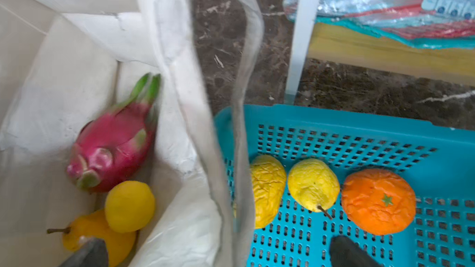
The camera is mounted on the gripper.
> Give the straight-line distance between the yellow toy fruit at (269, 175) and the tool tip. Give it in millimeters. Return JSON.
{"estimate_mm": 185}
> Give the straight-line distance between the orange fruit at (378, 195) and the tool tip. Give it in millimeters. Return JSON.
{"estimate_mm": 219}
